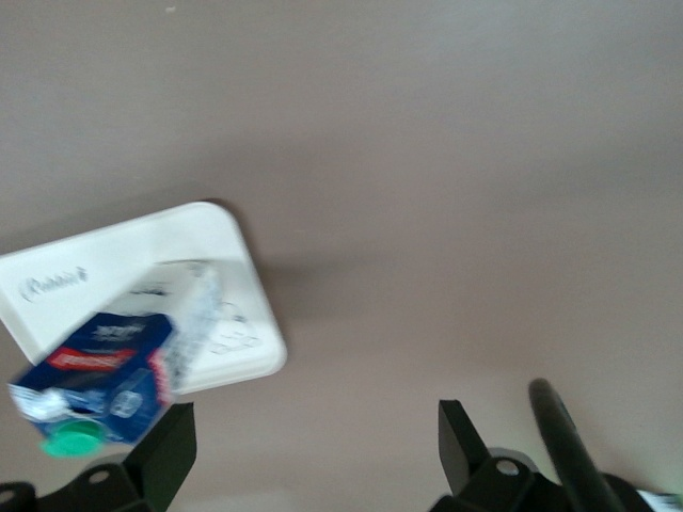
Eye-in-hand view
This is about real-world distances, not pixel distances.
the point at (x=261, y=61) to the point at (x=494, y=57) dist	210 mm
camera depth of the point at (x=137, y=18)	365 mm
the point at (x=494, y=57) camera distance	366 mm
